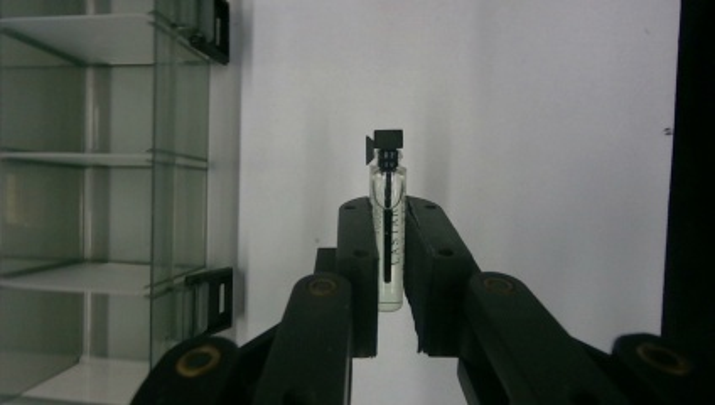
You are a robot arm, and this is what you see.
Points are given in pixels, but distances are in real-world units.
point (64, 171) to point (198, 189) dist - 6.3 cm
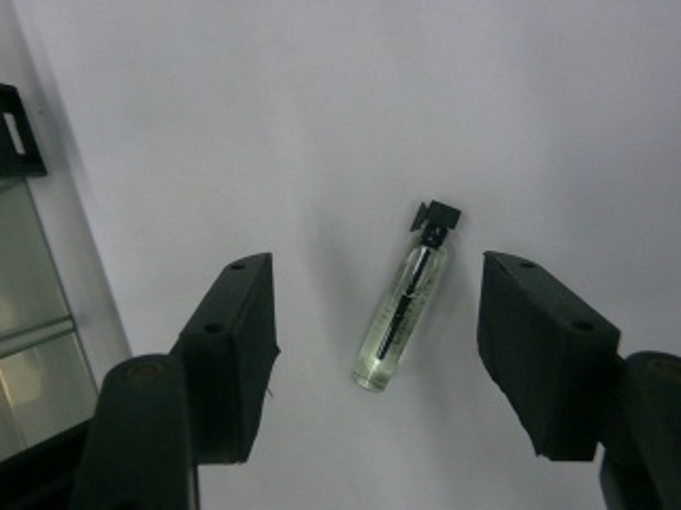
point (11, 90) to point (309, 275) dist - 10.1 cm
